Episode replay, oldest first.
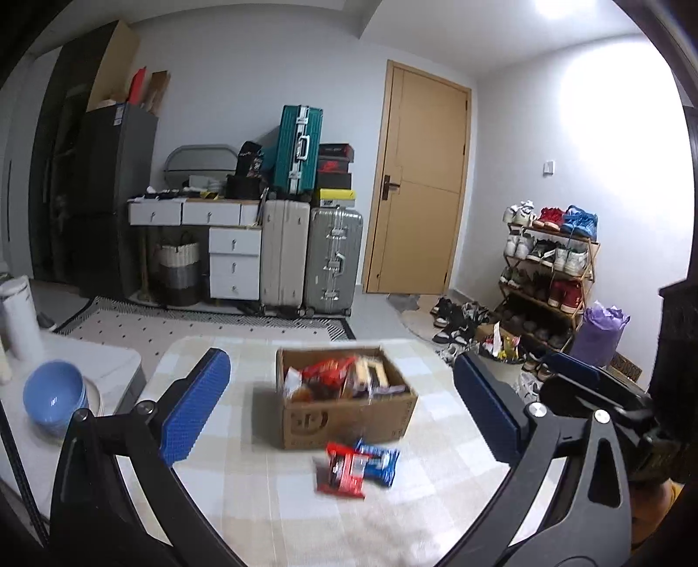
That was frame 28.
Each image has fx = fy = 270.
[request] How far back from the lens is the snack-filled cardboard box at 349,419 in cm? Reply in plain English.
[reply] From the viewpoint of this photo, the snack-filled cardboard box at 349,419 is 43 cm away.
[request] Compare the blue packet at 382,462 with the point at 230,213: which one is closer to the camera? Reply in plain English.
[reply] Between the blue packet at 382,462 and the point at 230,213, the one closer to the camera is the blue packet at 382,462.
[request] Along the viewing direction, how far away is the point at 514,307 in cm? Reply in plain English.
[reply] The camera is separated from the point at 514,307 by 217 cm.
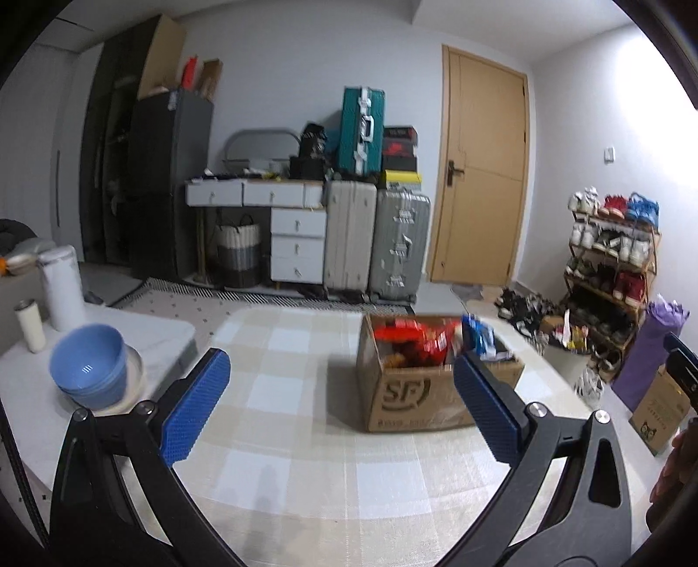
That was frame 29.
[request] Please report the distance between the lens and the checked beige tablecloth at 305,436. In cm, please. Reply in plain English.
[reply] The estimated depth of the checked beige tablecloth at 305,436 from the camera is 34 cm.
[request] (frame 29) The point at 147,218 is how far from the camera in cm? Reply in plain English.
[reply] The point at 147,218 sits 178 cm from the camera.
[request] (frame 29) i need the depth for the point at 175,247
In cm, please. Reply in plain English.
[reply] The distance between the lens and the point at 175,247 is 181 cm.
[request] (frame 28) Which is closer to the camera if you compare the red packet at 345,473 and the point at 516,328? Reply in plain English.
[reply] Out of the red packet at 345,473 and the point at 516,328, closest to the camera is the red packet at 345,473.
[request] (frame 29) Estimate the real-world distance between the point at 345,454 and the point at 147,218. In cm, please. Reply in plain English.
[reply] From the point at 345,454 to the point at 147,218 it is 232 cm.
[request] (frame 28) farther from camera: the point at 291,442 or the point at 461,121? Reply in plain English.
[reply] Of the point at 291,442 and the point at 461,121, the one with the larger depth is the point at 461,121.
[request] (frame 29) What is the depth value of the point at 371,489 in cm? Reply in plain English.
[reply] The point at 371,489 has a depth from the camera of 25 cm.
